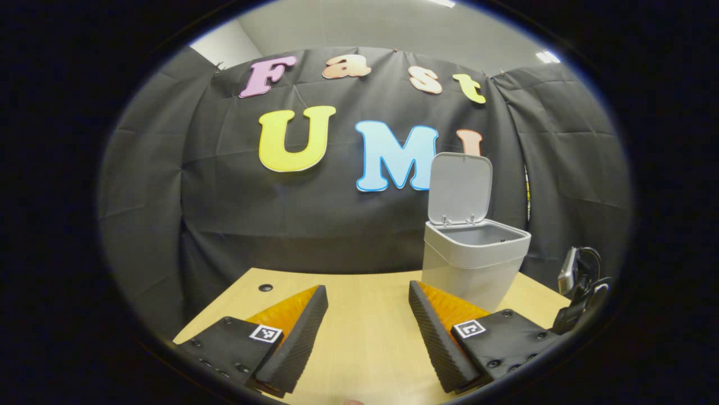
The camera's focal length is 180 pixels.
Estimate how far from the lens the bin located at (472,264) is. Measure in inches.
9.8in

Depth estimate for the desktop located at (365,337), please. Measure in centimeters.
33.4cm

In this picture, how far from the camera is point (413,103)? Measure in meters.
0.740m

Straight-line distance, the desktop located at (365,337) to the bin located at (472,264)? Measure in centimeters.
32.3cm

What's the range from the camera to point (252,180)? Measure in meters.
0.708m

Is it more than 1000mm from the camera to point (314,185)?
No

